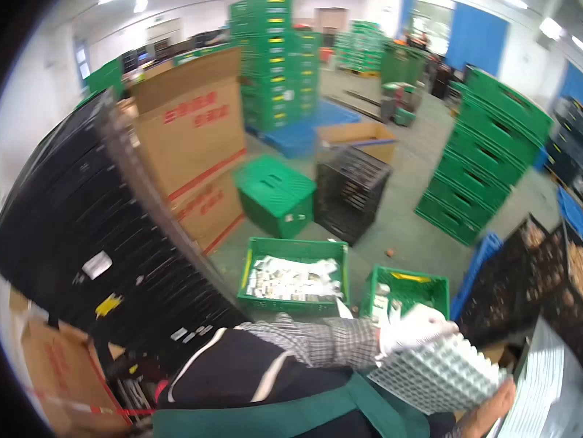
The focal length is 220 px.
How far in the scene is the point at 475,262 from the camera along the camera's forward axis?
48.93 inches

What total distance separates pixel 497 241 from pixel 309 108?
2.274 m

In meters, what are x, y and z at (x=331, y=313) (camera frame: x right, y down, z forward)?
(0.197, 0.494, 1.079)

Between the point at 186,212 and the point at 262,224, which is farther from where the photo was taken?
the point at 262,224

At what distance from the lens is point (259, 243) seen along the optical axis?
1412mm

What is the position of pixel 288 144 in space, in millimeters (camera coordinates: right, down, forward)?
(-37, -723, 2097)

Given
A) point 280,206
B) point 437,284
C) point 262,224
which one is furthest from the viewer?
point 262,224

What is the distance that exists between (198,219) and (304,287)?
75.9cm

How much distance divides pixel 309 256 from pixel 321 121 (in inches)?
61.07

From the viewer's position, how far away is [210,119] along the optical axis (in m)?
0.937

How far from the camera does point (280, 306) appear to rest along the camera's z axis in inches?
47.95

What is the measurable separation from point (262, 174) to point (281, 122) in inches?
36.85

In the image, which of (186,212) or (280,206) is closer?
(186,212)

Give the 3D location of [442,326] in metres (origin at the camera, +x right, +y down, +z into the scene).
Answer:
(0.223, 0.166, 0.252)

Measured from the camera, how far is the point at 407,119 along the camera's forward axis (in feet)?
7.082

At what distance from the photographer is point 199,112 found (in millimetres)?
879

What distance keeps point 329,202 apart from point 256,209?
0.501 m

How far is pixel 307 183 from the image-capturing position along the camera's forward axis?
5.081ft

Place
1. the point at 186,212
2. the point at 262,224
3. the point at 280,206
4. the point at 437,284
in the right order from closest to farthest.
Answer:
the point at 437,284 < the point at 186,212 < the point at 280,206 < the point at 262,224

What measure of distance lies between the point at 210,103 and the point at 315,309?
120.3 centimetres

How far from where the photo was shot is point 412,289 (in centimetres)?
97.9

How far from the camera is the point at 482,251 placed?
123.5cm
